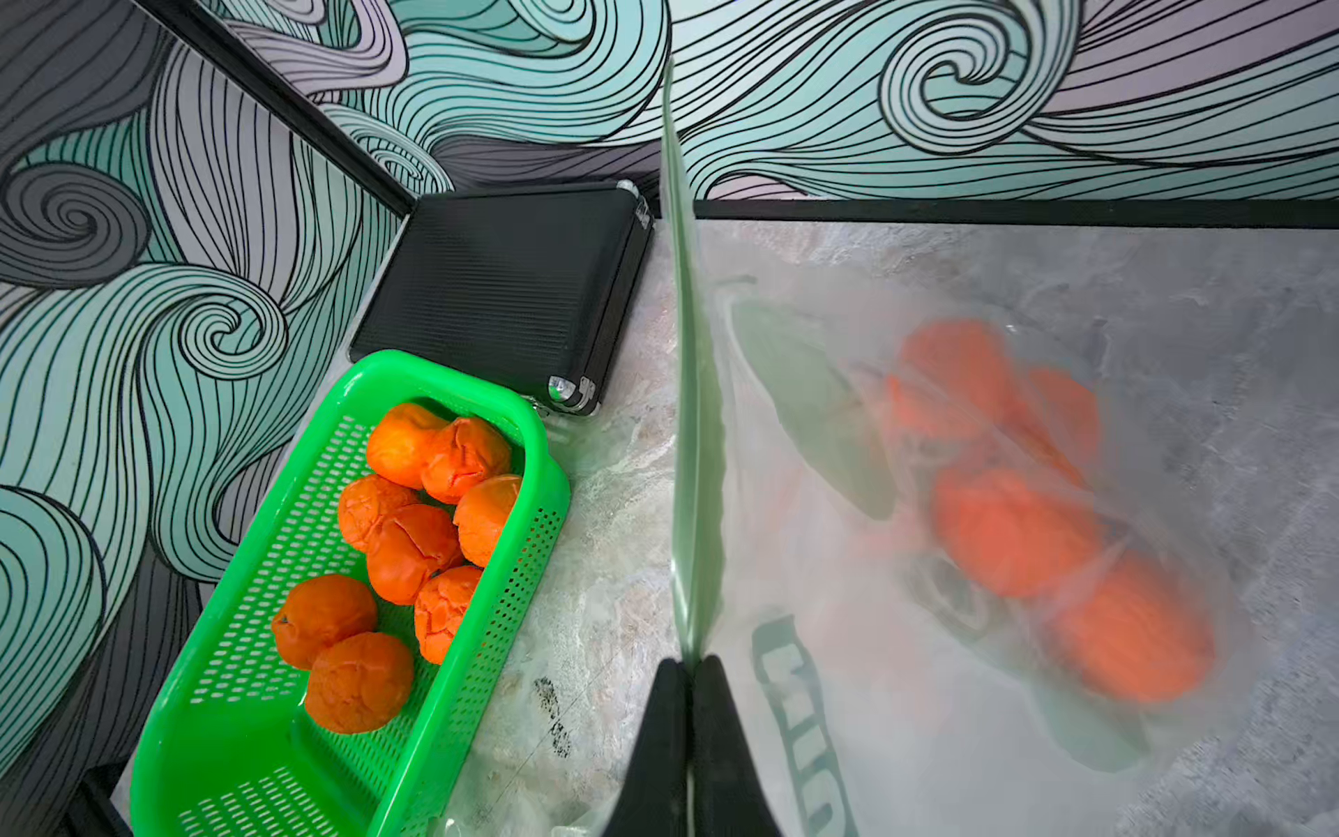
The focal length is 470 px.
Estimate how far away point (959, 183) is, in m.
0.37
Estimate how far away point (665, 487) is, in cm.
38.2
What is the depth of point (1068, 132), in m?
0.32
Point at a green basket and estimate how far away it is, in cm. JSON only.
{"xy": [551, 470], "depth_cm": 35.0}
